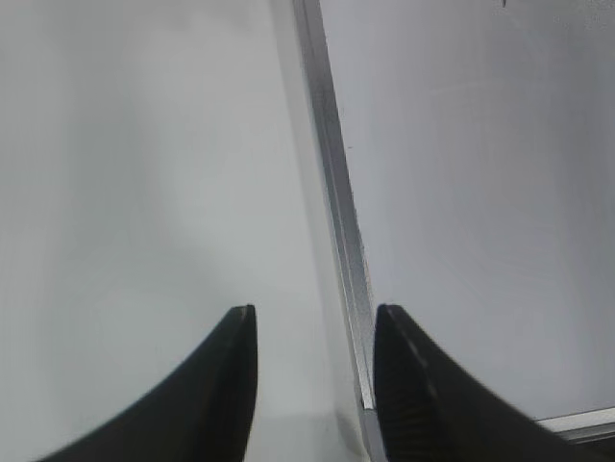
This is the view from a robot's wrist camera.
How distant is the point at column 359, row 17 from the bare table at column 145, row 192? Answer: ~20.3 centimetres.
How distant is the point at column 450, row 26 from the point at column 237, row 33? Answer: ~15.6 centimetres.
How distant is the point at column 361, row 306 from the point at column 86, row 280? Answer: ~20.3 centimetres.
